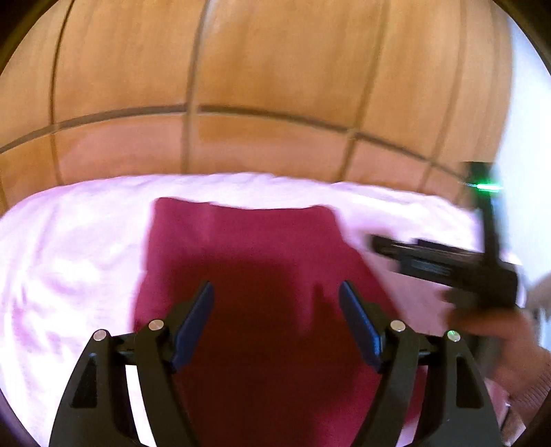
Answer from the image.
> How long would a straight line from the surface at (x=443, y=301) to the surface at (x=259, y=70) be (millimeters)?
530 mm
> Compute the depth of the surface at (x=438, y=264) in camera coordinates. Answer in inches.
4.2 in
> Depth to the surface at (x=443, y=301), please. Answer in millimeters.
228 mm
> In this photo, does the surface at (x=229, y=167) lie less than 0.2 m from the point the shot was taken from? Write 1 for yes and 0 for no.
0
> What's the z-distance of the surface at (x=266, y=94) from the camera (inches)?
14.9 in
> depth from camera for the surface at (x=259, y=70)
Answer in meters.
0.342 m
